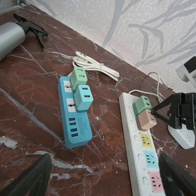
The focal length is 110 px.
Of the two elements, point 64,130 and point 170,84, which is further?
point 170,84

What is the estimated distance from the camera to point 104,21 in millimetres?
491

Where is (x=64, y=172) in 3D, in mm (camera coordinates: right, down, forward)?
(-60, 127, 206)

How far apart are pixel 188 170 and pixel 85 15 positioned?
0.673 m

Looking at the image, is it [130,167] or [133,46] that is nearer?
[130,167]

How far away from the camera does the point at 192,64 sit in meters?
0.222

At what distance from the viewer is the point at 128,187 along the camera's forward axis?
0.233 meters

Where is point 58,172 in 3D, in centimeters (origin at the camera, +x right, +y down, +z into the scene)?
(-7.0, 12.4, 20.2)

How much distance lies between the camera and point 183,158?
352 millimetres

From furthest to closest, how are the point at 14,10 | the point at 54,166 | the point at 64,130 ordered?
the point at 14,10 → the point at 64,130 → the point at 54,166

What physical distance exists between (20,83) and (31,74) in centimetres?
3.6

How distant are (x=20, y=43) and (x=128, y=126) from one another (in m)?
0.371

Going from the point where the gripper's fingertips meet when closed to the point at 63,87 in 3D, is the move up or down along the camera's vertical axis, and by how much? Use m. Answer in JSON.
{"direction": "up", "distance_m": 0.074}

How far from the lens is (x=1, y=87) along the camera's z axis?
0.798 ft

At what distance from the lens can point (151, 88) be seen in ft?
1.716

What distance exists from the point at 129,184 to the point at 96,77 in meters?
0.299

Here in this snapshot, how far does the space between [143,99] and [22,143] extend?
0.951 ft

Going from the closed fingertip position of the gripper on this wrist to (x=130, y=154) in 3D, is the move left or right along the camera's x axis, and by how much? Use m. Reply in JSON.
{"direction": "right", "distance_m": 0.073}

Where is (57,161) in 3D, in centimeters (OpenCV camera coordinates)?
(-7.3, 11.1, 21.0)

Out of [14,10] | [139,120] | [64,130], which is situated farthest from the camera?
[14,10]

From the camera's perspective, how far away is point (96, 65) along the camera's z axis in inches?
14.90

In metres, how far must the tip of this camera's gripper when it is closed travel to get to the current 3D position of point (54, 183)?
0.151

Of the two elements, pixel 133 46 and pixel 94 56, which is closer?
pixel 94 56

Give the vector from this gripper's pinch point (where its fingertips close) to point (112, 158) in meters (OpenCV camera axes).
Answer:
(0.028, 0.082, 0.160)

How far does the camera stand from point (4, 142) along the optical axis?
196mm

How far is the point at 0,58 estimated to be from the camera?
258 millimetres

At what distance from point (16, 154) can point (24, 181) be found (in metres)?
0.160
